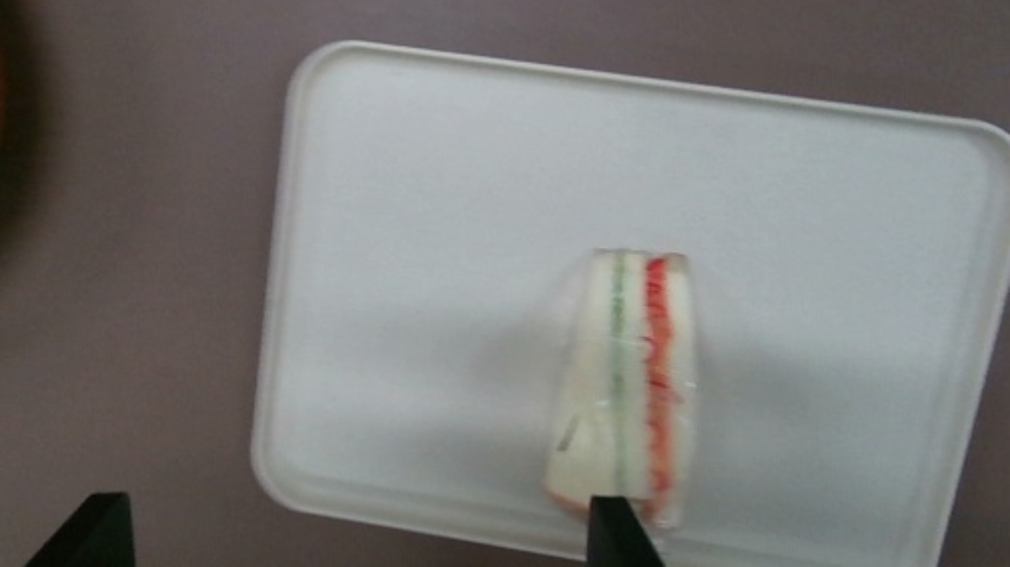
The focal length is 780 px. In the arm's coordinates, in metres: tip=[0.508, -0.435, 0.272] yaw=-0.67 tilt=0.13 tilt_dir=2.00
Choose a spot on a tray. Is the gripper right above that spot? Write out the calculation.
Tray: pixel (421, 267)
Spot straight below the gripper: (454, 298)
Gap right in the picture ≈ -0.018 m
Gap up in the picture ≈ 0.018 m
Picture right, in the arm's axes = (cos(yaw), sin(yaw)) = (cos(-0.67), sin(-0.67)) = (0.784, -0.621)
Picture up, in the arm's axes = (-sin(yaw), cos(yaw)) = (0.621, 0.784)
Move = gap right × picture right + gap up × picture up = -0.018 × (0.784, -0.621) + 0.018 × (0.621, 0.784) = (-0.003, 0.025) m
New position = tip + move = (0.508, -0.435) + (-0.003, 0.025) = (0.505, -0.410) m
Distance to move = √((-0.003)² + 0.025²) = 0.025 m
Lined up (within 0.02 m)? 0.025 ≥ 0.02, so no
